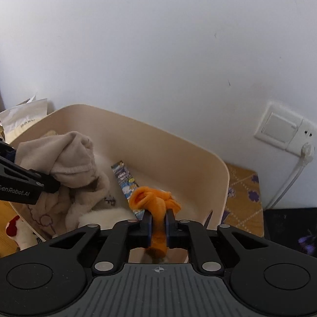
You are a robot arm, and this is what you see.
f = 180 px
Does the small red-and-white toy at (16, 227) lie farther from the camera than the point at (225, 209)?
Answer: Nope.
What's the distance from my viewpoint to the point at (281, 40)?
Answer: Looking through the camera, the point at (281, 40) is about 0.212 metres away.
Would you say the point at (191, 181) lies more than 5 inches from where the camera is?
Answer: Yep.
